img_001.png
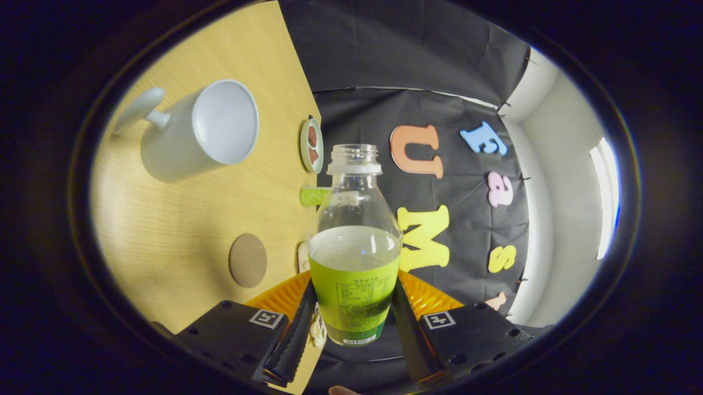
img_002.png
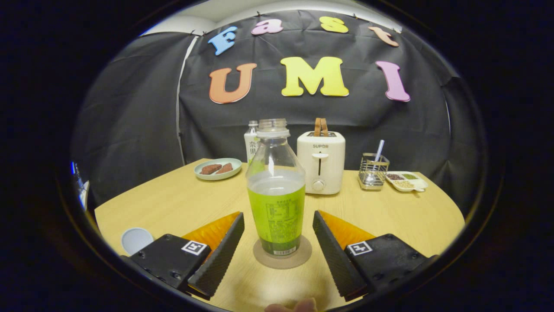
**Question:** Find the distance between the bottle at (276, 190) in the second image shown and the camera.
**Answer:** about 12.9 centimeters

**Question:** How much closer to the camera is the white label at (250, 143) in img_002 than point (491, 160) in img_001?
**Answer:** 36.2 centimeters

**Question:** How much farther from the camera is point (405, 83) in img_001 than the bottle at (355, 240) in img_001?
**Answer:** about 65.6 centimeters

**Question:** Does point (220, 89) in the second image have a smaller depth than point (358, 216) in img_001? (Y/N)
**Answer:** N

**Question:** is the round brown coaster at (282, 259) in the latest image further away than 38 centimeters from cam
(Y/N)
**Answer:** N

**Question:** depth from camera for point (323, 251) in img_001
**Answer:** about 10.2 centimeters

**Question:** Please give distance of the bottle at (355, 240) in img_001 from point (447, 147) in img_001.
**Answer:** about 91.9 centimeters

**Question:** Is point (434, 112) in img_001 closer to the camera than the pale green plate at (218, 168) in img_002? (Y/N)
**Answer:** N

